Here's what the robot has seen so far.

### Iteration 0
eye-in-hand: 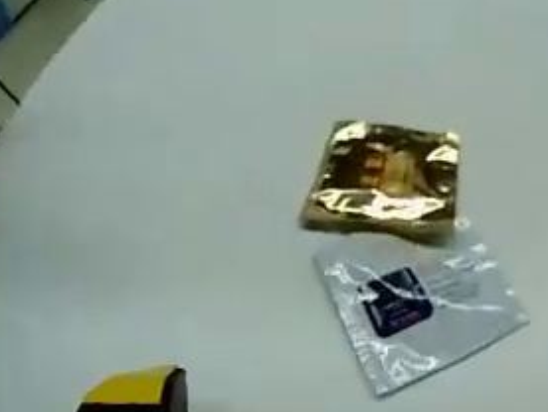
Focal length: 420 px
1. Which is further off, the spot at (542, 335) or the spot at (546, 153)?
The spot at (546, 153) is further away.
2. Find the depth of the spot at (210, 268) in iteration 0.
0.172 meters or so.
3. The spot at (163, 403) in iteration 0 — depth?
Around 0.090 meters.

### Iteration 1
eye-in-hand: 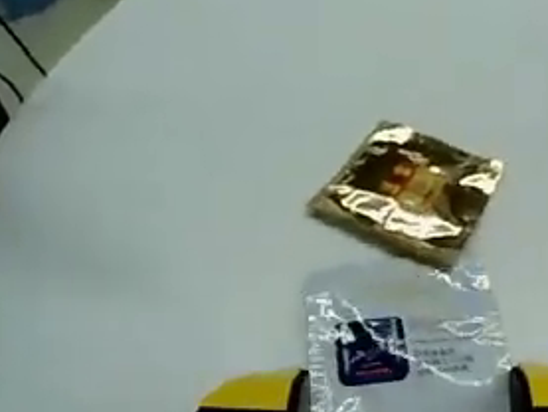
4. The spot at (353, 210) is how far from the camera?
0.165 meters.
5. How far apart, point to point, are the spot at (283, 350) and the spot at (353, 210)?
That's roughly 0.062 meters.
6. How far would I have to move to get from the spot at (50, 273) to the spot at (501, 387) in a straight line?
Straight line: 0.193 meters.
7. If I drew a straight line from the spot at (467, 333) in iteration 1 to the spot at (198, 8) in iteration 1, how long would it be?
Straight line: 0.302 meters.
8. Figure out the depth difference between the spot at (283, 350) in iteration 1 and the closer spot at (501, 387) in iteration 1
Close to 0.028 meters.
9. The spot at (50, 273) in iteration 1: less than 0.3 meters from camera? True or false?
True.
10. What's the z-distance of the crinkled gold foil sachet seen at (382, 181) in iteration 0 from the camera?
Somewhere near 0.179 meters.
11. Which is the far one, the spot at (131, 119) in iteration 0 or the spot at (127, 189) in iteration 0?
The spot at (131, 119) in iteration 0, by depth.
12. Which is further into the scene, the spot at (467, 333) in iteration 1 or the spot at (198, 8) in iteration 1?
The spot at (198, 8) in iteration 1, it's more distant.
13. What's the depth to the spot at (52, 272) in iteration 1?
It's roughly 0.179 meters from the lens.
